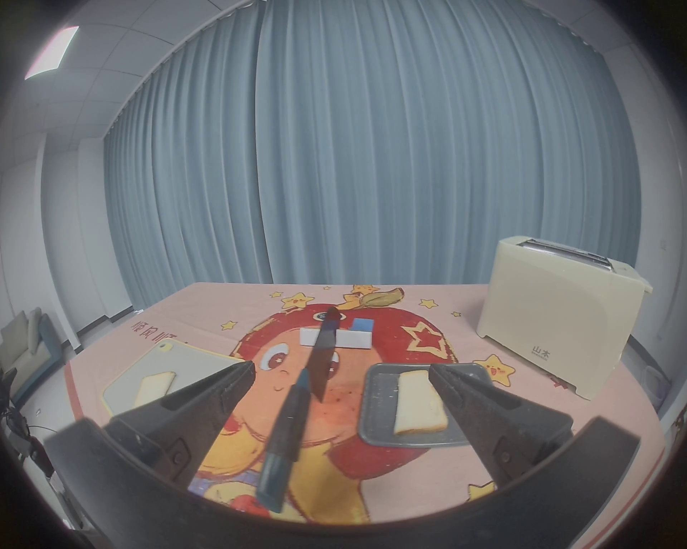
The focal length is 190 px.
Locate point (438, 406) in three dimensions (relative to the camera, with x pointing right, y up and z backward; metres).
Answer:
(0.098, -0.137, -0.154)

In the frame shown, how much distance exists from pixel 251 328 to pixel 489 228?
1.13 metres

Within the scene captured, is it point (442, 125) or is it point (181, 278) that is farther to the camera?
point (181, 278)

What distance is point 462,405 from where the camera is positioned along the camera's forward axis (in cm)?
6.4

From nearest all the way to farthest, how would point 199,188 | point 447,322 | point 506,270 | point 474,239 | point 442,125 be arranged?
point 506,270, point 447,322, point 442,125, point 474,239, point 199,188

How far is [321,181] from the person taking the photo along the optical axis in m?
0.89

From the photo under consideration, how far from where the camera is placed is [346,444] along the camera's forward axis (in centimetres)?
14.4

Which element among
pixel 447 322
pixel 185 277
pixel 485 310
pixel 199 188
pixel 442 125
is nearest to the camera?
pixel 485 310

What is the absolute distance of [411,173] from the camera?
79.8 centimetres

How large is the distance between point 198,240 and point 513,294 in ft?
5.52

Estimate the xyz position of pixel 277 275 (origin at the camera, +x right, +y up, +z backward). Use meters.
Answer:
(-0.396, -0.004, -1.092)

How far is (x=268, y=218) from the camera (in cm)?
98.2

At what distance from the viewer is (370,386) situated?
201 mm

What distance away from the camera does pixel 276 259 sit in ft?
3.49

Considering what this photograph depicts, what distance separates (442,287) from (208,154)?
4.961 feet

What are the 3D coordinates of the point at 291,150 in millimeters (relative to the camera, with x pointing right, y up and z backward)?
(-267, 644, -839)

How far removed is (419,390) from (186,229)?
1732 millimetres

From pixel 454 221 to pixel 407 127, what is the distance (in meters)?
0.51

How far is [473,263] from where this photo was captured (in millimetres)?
920

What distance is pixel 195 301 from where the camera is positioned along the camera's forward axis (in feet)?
1.55

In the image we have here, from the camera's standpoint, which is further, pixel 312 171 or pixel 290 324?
pixel 312 171

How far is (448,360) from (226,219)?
4.401 ft
